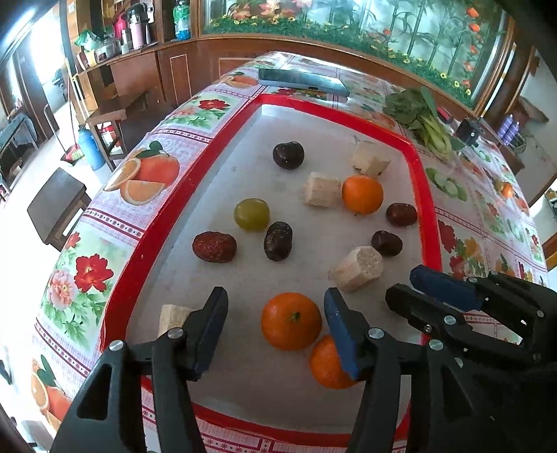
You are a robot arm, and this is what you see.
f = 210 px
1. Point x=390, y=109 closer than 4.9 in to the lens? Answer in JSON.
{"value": false}
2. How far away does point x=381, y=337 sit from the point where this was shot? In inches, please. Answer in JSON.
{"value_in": 2.8}
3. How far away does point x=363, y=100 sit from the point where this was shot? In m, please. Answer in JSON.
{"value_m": 0.322}
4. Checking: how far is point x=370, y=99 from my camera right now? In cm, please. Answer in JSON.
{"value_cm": 33.3}
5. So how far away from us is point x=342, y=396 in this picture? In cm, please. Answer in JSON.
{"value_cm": 10.5}
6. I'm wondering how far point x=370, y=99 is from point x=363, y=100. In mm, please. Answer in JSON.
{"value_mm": 29}
